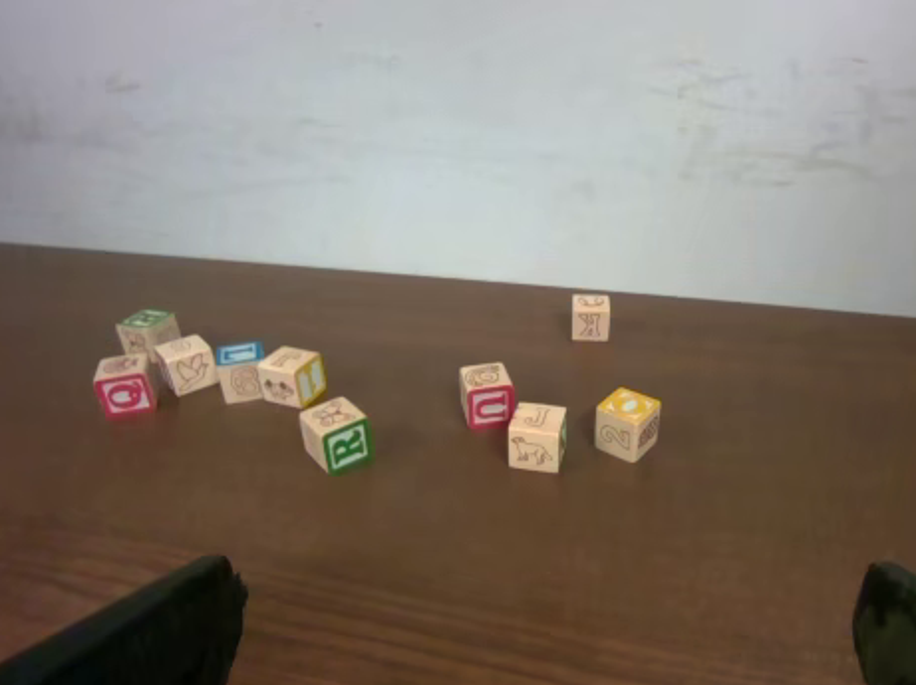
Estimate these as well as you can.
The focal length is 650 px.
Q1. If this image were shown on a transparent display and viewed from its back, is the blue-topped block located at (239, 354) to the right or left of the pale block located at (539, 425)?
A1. right

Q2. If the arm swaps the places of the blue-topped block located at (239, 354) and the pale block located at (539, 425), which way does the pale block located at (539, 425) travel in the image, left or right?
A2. left

